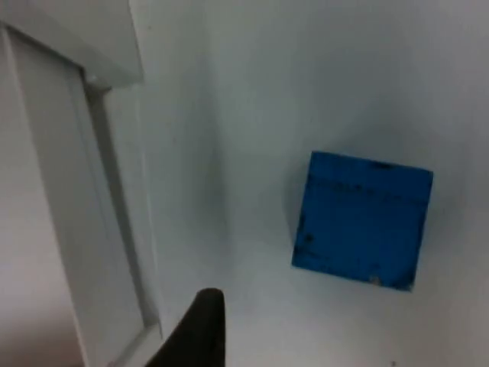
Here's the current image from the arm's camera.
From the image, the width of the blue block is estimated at 5.0 cm.
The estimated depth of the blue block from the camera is 19.5 cm.
